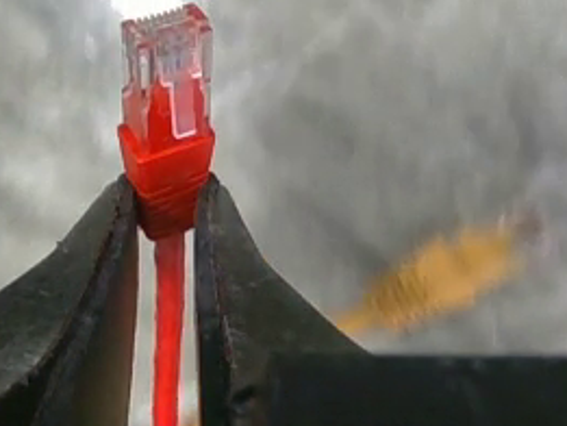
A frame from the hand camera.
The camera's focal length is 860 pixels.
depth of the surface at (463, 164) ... 19.7 centimetres
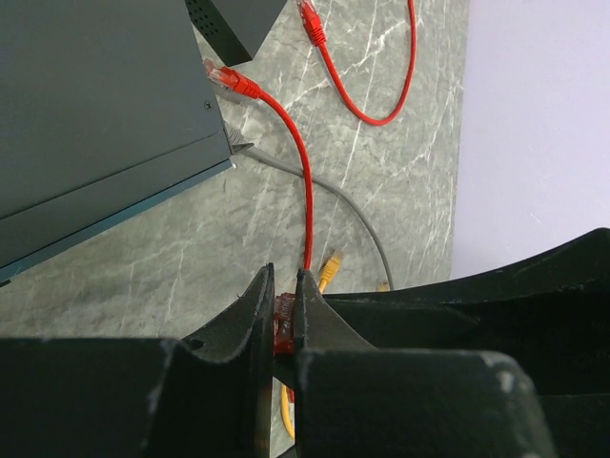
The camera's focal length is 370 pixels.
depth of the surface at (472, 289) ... 13.9 centimetres
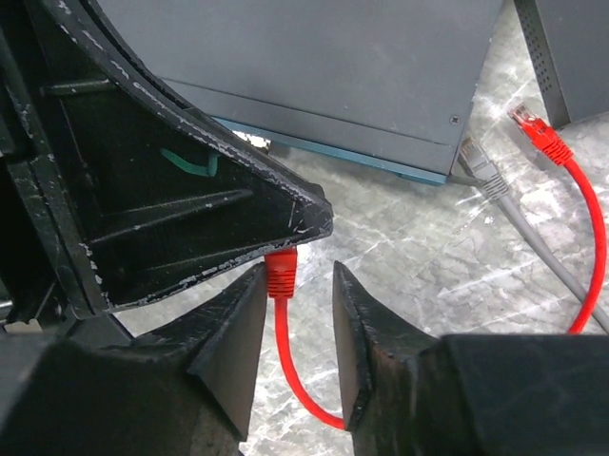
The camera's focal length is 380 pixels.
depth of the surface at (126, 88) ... 9.3 centimetres
